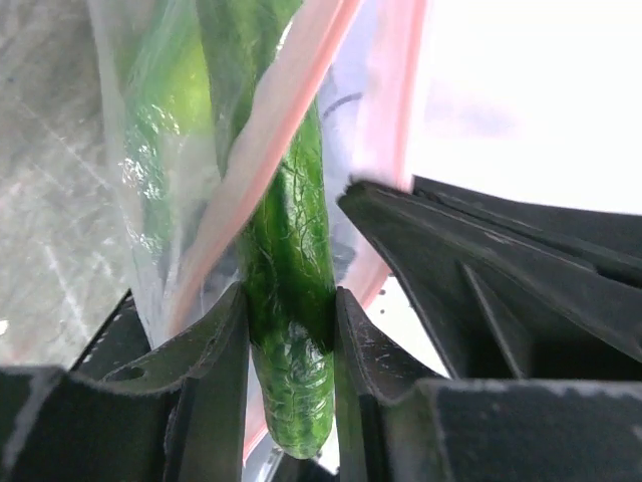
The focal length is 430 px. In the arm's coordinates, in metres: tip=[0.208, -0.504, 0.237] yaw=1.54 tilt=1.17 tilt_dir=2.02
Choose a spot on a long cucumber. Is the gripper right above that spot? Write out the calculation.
Long cucumber: pixel (292, 261)
Going straight down, the gripper lands at: (297, 294)
Error right in the picture ≈ -0.018 m
Error up in the picture ≈ 0.023 m
Picture right, in the arm's axes = (cos(yaw), sin(yaw)) = (cos(1.54), sin(1.54)) = (0.031, 1.000)
Picture up, in the arm's axes = (-sin(yaw), cos(yaw)) = (-1.000, 0.031)
Move = error right × picture right + error up × picture up = -0.018 × (0.031, 1.000) + 0.023 × (-1.000, 0.031) = (-0.024, -0.017) m
Goal = tip + move = (0.208, -0.504) + (-0.024, -0.017) = (0.184, -0.521) m
Length of the move = √((-0.024)² + (-0.017)²) = 0.029 m
Lined up (within 0.02 m)? 0.029 ≥ 0.02, so no
